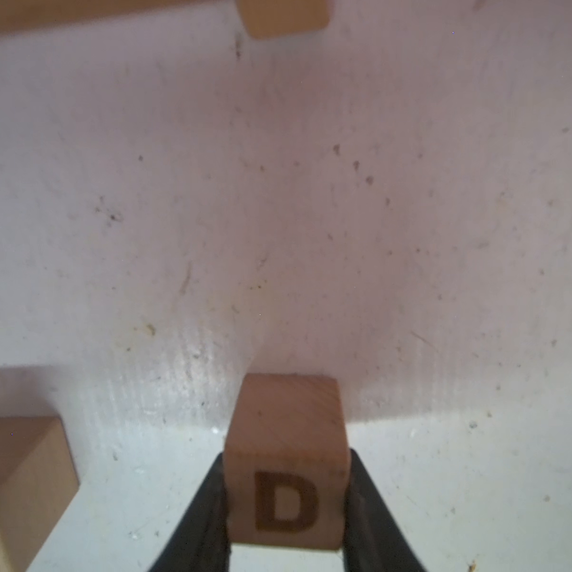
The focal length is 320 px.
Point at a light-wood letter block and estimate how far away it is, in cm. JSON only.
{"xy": [271, 18], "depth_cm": 7.0}
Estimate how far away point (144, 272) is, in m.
0.09
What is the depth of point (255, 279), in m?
0.09
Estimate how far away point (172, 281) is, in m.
0.09
